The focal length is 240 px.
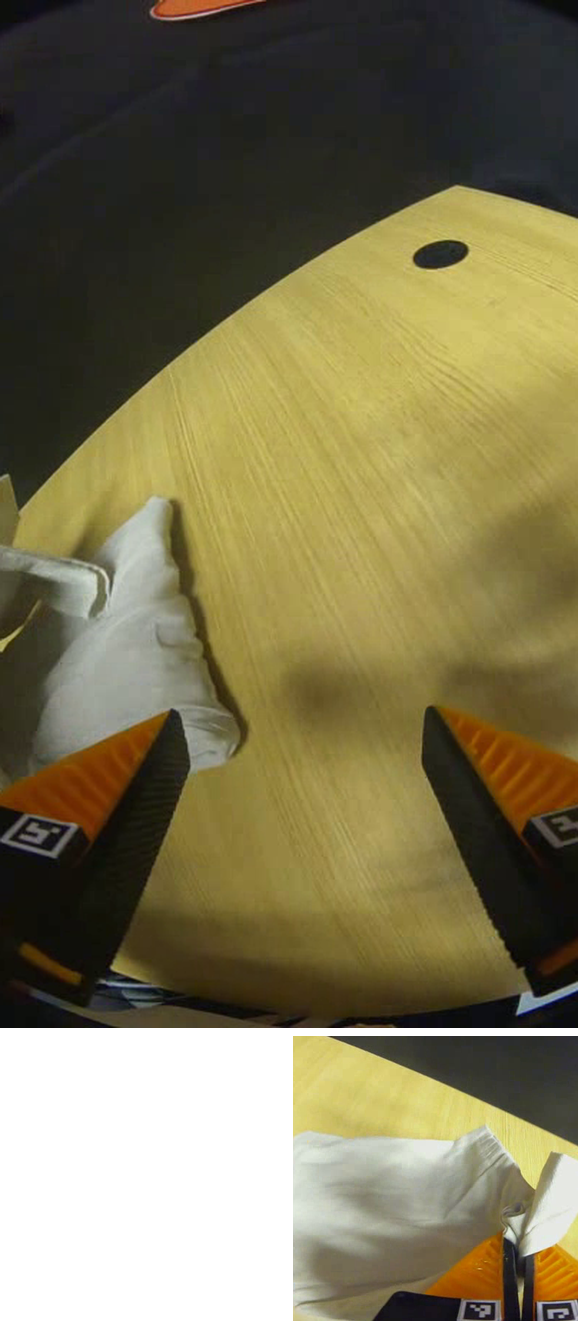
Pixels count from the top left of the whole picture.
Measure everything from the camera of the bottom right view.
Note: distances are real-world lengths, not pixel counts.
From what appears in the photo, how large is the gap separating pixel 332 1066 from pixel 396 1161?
0.277 meters

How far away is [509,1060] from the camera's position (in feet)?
1.077

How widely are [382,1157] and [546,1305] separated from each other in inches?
10.27

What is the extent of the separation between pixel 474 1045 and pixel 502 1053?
4.8cm

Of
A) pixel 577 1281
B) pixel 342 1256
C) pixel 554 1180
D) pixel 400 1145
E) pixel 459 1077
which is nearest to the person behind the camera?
pixel 577 1281

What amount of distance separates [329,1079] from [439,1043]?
21.9 centimetres

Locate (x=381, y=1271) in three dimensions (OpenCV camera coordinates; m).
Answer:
(-0.062, 0.105, 0.221)

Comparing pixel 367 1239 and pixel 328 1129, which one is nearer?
pixel 367 1239

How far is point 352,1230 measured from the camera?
9.39 inches

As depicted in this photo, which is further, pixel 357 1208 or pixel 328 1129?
pixel 328 1129

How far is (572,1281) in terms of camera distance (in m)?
0.084

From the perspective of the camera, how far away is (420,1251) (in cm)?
24.4

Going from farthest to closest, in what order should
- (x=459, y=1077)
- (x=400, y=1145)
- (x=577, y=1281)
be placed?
(x=459, y=1077) > (x=400, y=1145) > (x=577, y=1281)

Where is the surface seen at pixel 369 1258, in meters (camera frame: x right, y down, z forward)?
(-0.073, 0.092, 0.226)

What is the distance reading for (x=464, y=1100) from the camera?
0.451 meters

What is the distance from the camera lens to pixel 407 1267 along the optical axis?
0.757 ft

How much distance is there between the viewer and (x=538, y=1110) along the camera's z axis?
44.0 centimetres

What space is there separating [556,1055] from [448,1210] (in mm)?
309

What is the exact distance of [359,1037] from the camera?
355mm

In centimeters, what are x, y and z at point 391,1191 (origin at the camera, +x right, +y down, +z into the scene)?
(-5.2, 1.8, 27.8)

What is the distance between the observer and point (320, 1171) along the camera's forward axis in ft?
0.871

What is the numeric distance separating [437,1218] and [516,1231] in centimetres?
15.0

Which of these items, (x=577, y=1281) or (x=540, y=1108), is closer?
(x=577, y=1281)
